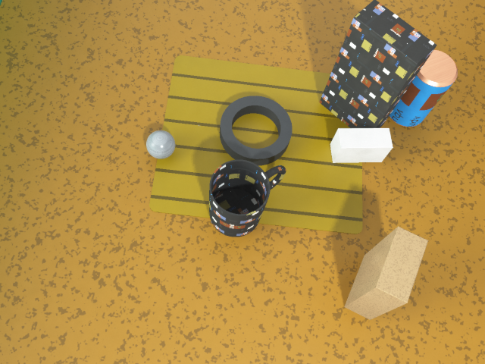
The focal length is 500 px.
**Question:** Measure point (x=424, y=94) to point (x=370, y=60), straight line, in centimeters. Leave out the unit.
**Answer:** 11.9

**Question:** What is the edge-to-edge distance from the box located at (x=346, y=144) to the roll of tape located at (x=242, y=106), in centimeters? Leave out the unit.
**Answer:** 6.5

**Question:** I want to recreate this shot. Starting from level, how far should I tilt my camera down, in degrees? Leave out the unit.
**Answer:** 66

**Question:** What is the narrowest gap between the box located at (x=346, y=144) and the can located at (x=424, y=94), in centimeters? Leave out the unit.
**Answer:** 5.1

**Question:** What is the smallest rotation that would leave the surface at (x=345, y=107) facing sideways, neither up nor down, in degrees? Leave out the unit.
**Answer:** 0

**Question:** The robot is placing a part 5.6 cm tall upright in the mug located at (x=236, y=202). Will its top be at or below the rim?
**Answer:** Yes

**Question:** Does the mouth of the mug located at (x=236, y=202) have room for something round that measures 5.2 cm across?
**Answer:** Yes

